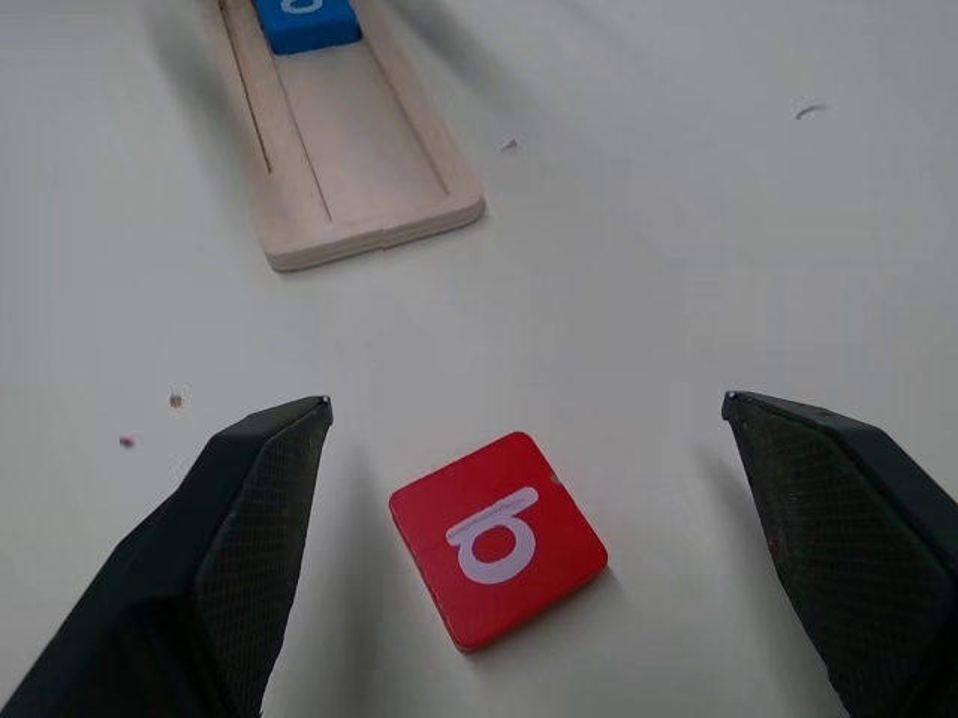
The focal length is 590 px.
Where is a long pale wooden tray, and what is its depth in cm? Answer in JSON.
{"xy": [357, 168], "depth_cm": 16.8}
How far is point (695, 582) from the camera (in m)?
0.114
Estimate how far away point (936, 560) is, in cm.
6.0
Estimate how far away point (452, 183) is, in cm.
16.4
